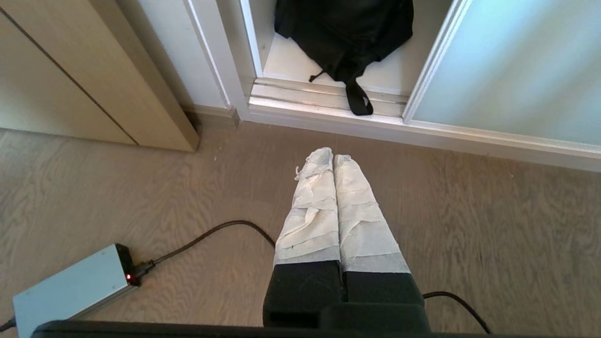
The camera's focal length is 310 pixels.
The grey power brick at pixel (70, 281) lies at roughly sixty-five centimetres from the camera.
Relative to the camera, the spot at (495, 83) sits at a depth of sixty centimetres.
The grey power brick at pixel (70, 281) lies at a distance from the wood-grain floor at pixel (469, 220) of about ninety-two centimetres.
From the lens, the wood-grain floor at pixel (469, 220) is about seventy-four centimetres away.
Straight-line distance, the spot at (176, 114) to the spot at (495, 83): sixty-seven centimetres.
The spot at (200, 267) appears at a camera distance of seventy centimetres.
